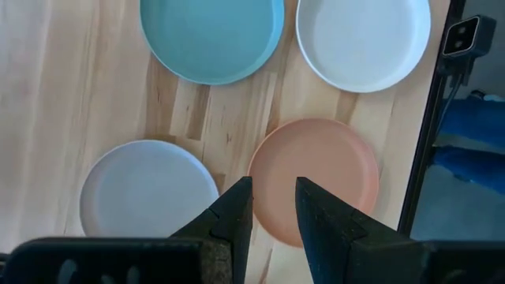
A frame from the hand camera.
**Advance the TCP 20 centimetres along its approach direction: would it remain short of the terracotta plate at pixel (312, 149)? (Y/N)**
Y

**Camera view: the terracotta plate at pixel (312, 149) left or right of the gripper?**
right

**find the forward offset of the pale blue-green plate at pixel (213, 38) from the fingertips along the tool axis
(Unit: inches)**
11

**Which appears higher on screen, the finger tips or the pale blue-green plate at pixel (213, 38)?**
the pale blue-green plate at pixel (213, 38)

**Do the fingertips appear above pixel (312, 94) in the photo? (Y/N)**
N

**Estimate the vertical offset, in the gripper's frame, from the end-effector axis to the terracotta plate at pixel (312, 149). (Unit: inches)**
down 3

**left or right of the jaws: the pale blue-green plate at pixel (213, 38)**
left

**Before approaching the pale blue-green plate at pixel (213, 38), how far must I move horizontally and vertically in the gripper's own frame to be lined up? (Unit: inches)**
left 3; up 3

